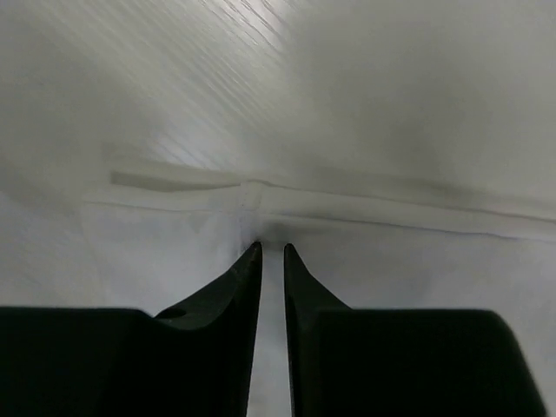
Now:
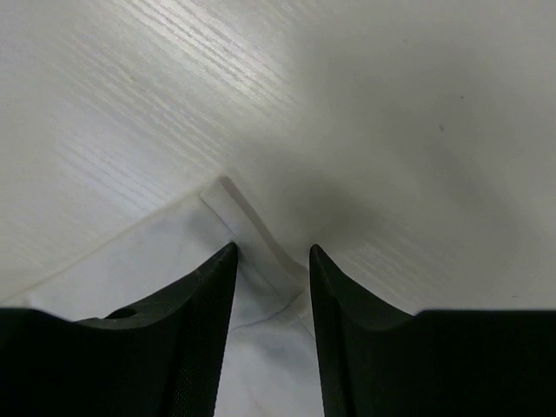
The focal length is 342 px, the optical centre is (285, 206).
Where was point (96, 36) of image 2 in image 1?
out of view
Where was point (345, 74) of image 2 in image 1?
out of view
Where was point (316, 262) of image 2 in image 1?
on the gripper
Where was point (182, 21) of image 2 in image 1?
out of view
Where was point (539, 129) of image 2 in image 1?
out of view
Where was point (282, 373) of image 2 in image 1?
out of view
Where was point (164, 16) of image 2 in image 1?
out of view
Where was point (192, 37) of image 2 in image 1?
out of view
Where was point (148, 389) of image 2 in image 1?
on the gripper
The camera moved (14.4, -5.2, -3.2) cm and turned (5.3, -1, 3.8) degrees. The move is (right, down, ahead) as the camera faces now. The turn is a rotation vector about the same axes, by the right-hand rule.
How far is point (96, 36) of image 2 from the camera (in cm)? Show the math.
In image 1: out of view, so can't triangulate
Depth ≈ 12.0 cm
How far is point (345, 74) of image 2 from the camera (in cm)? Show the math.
In image 1: out of view, so can't triangulate
Depth ≈ 11.9 cm
